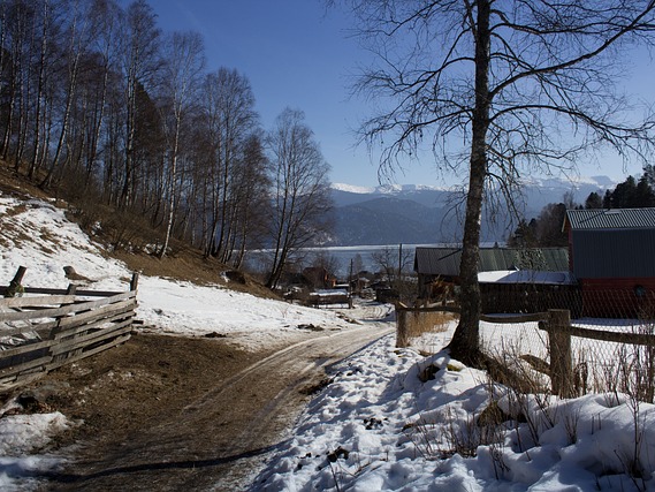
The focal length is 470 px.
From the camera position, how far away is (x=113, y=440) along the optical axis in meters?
5.74

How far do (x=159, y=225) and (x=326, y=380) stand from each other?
93.8 feet

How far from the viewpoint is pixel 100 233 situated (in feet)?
74.0

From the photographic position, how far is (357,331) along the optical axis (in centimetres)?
1930

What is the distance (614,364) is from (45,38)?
28.1 meters

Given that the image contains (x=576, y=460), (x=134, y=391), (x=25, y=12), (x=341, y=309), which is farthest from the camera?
(x=341, y=309)

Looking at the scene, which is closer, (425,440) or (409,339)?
(425,440)

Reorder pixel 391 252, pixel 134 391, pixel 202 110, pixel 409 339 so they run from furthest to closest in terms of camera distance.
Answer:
pixel 391 252 > pixel 202 110 > pixel 409 339 > pixel 134 391

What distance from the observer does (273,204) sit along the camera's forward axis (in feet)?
119

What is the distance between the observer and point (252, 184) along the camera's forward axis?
1350 inches

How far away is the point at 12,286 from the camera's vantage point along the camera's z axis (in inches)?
366

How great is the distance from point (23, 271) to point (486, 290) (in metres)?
31.4

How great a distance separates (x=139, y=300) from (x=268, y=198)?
20.8 m

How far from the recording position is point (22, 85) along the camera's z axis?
2593cm

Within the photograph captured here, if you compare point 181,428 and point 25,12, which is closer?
point 181,428

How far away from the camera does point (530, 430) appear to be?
363cm

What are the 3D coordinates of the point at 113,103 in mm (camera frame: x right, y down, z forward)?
(-14851, -9894, 32533)

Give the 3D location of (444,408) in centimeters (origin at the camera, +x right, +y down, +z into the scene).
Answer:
(127, 176, 510)

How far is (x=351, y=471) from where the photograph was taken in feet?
13.7

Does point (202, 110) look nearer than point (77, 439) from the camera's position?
No

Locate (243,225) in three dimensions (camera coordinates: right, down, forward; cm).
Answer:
(-648, -159, 3621)

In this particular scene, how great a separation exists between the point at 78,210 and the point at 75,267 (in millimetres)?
7072

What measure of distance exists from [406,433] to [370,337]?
12.0 meters
